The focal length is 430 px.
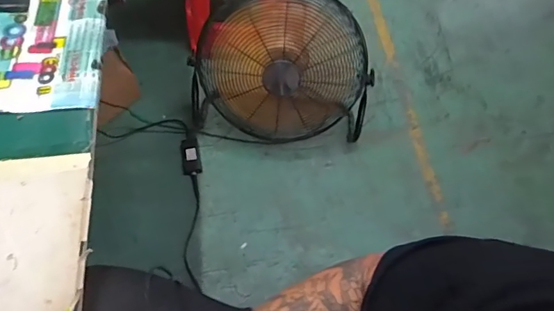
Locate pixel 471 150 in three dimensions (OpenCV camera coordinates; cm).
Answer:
(78.8, -2.2, 168.2)

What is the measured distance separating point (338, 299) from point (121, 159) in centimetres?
121.5

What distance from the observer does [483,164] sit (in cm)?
166.5

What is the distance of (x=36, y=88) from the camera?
675mm

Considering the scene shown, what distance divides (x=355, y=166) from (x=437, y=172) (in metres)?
0.44

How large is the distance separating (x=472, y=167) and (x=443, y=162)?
11.2cm

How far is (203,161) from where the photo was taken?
1535mm

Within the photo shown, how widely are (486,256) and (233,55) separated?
3.673ft

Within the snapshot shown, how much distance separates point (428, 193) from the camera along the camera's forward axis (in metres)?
1.56

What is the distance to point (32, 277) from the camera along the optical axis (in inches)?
21.69

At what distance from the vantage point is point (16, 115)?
25.69 inches

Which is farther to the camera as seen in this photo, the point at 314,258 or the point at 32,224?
the point at 314,258

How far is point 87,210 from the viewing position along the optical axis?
23.15 inches

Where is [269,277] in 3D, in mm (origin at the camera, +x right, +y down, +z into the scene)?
(-20, 389, 1381)

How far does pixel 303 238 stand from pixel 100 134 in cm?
73.8

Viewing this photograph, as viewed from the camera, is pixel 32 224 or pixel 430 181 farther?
pixel 430 181

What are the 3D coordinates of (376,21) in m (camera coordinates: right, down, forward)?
(0.465, -0.618, 1.937)

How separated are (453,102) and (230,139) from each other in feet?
3.07

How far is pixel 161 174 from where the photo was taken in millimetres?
1501

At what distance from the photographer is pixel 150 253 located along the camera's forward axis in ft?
4.49

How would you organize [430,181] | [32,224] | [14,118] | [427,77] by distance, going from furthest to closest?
[427,77] → [430,181] → [14,118] → [32,224]

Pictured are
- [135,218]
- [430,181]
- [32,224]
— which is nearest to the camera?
[32,224]

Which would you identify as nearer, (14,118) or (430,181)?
(14,118)
